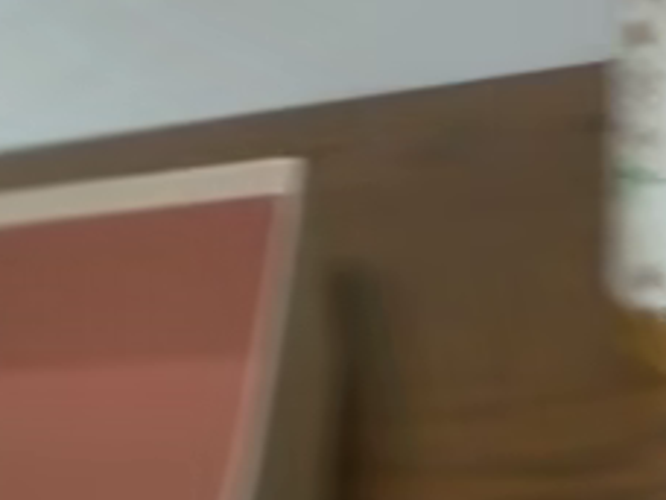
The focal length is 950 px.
<question>Need depth of point column 150, row 337 from the camera.</question>
<answer>39.8cm</answer>
<question>How far back from the lens is point column 416, row 314?</question>
<answer>41.1cm</answer>
<question>From where this photo was taken, how far away is point column 454, row 375?</question>
<answer>37.5cm</answer>
<question>distance from camera to point column 363, row 62?</question>
<answer>60.0cm</answer>
<question>what is distance of point column 541, row 30 to the camera</question>
<answer>58.6cm</answer>
<question>Range to point column 521, row 276?</question>
<answer>42.5cm</answer>
<question>distance from point column 512, row 147 to point column 363, row 62?</question>
<answer>12.4cm</answer>
